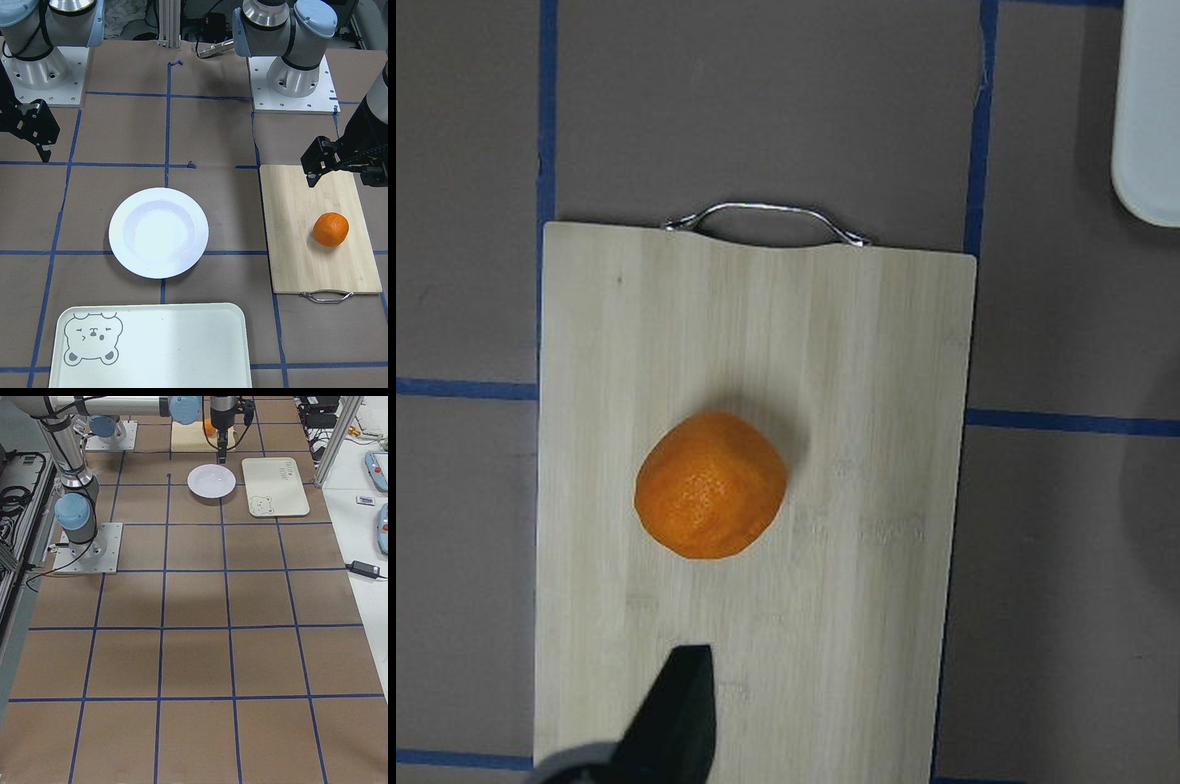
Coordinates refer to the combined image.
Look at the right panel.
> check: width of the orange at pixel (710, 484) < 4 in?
yes
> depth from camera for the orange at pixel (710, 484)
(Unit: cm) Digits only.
38.1
